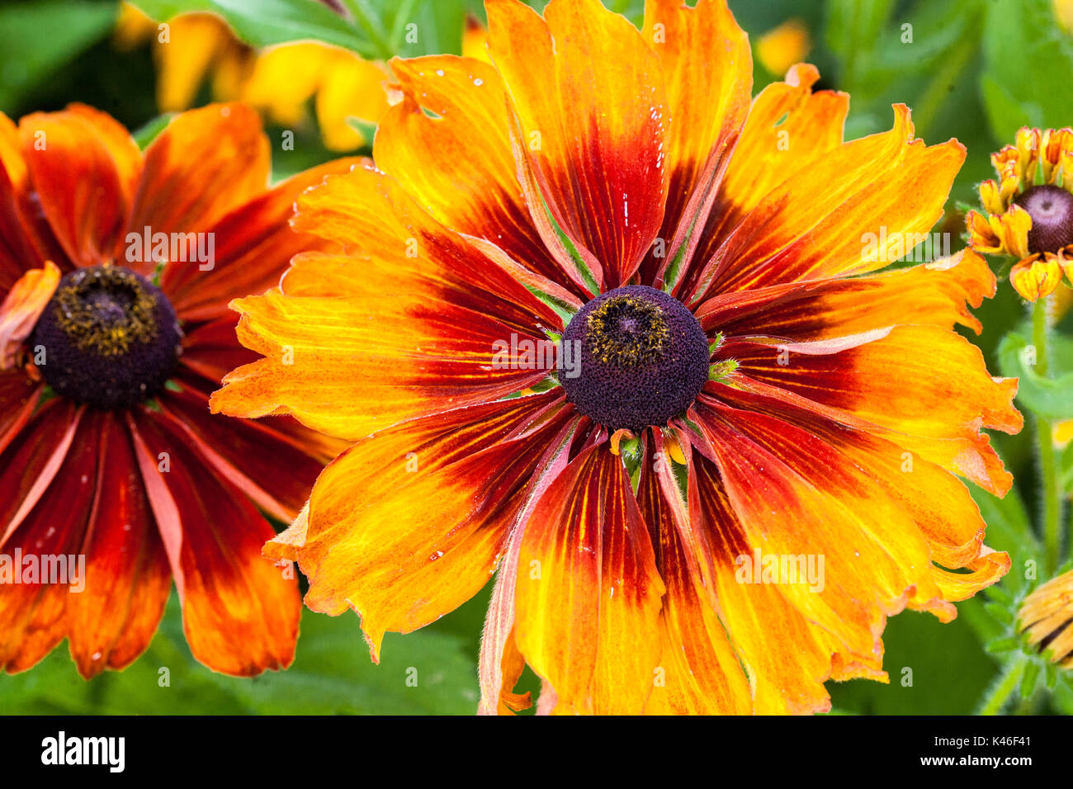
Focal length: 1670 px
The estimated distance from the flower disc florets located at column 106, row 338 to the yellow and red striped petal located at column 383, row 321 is five centimetres.
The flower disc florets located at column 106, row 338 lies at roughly twenty-two centimetres from the camera.
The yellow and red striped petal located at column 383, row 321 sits twenty centimetres from the camera.
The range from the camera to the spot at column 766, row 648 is nineteen centimetres.
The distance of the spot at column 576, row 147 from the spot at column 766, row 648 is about six centimetres.
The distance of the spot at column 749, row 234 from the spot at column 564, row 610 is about five centimetres.
